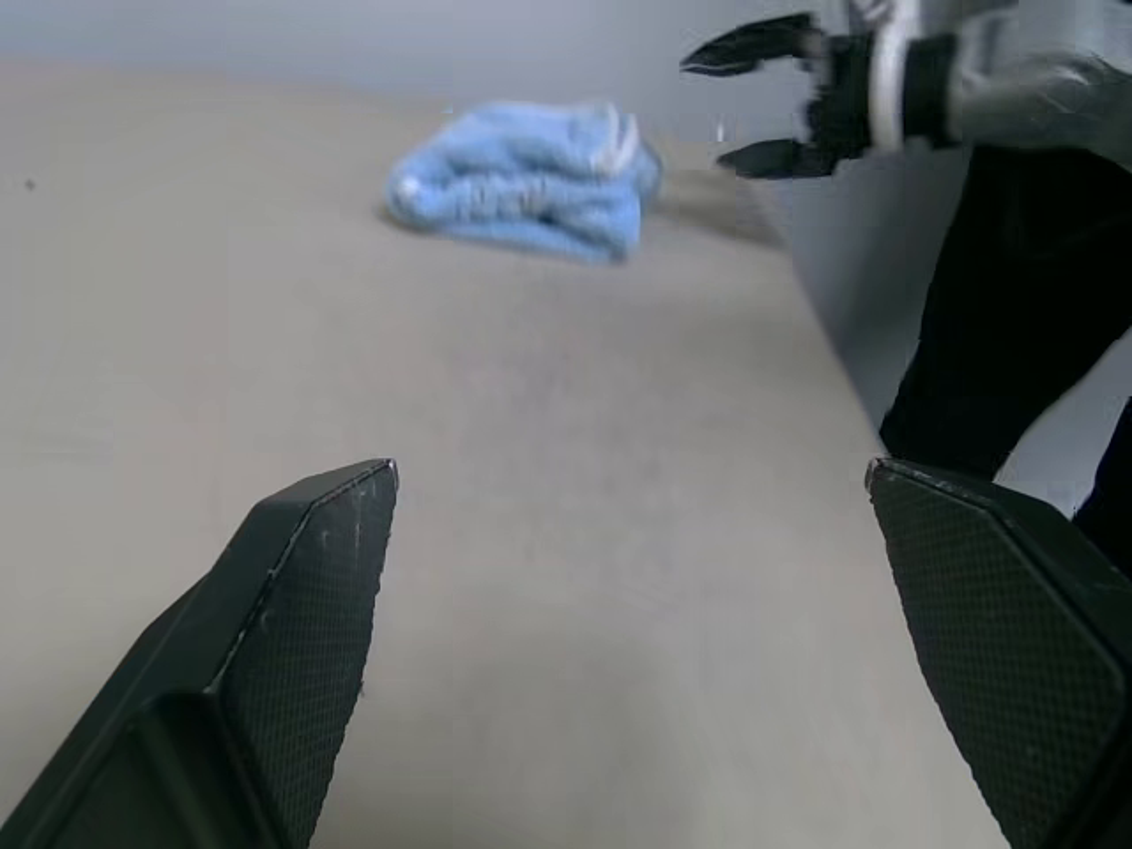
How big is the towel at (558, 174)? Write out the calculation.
True size ~ 14.6 cm
Edges: (419, 150), (654, 192)
Size in pixels = sqrt((654 - 419)**2 + (192 - 150)**2) = 239 px
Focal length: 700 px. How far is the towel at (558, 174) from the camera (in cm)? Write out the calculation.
Distance from the camera = focal length * true size / size in pixels = 700 * 14.6 / 239 = 42.8 cm
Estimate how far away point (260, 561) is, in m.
0.07
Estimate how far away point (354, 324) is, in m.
0.31
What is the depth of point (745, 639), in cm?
19.1
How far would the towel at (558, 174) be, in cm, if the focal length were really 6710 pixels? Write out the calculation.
Distance from the camera = focal length * true size / size in pixels = 6710 * 14.6 / 239 = 409.9 cm
